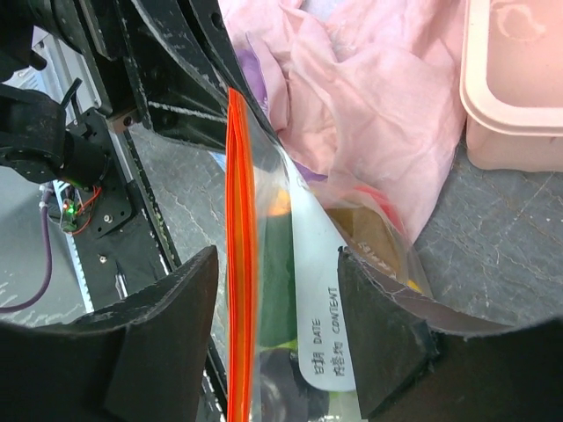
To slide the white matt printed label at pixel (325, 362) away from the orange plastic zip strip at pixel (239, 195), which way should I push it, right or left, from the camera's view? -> right
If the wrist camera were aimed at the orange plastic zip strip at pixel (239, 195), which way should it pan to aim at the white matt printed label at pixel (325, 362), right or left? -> right
